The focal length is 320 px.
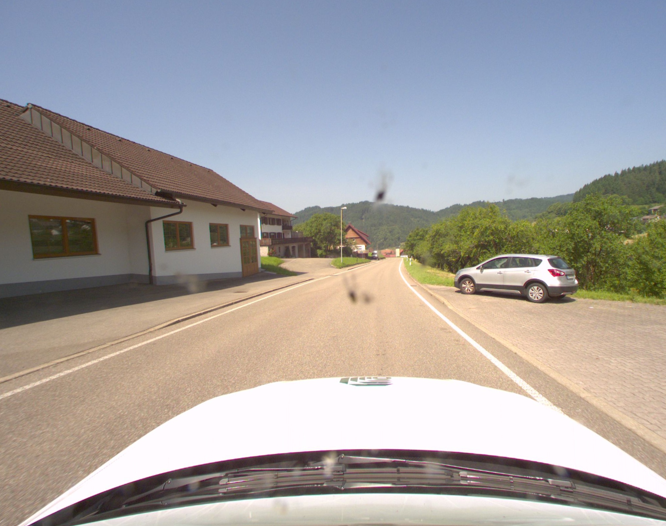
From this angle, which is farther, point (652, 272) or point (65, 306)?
point (652, 272)

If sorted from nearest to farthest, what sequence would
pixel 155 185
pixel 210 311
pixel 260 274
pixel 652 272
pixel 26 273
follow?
1. pixel 210 311
2. pixel 26 273
3. pixel 155 185
4. pixel 652 272
5. pixel 260 274

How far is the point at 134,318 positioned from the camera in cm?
854

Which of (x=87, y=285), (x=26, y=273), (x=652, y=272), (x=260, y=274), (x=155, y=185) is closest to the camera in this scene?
(x=26, y=273)

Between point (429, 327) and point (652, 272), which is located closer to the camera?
point (429, 327)

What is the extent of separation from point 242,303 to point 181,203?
6.51m

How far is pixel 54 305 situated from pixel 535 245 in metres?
25.1

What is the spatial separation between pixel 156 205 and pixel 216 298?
4.75 m

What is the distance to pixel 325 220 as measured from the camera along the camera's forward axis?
79966mm

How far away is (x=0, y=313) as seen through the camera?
8911mm

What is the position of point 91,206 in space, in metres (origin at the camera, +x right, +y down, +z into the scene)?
(-9.74, -2.27, 13.85)

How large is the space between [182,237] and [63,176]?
27.1 ft

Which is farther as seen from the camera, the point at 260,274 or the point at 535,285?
the point at 260,274

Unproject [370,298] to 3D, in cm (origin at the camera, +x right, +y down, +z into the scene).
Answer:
(146, 130, 1187)

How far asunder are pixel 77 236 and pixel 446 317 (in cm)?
1456

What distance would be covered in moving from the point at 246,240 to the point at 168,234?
8319mm

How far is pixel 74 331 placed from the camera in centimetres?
738

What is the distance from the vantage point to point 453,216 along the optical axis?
29921 mm

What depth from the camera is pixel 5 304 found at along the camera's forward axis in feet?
33.4

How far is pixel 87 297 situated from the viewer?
1176cm

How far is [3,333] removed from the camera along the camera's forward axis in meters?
7.19

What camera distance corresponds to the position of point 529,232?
22097mm

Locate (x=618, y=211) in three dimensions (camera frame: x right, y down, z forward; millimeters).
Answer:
(14650, -2617, 14841)
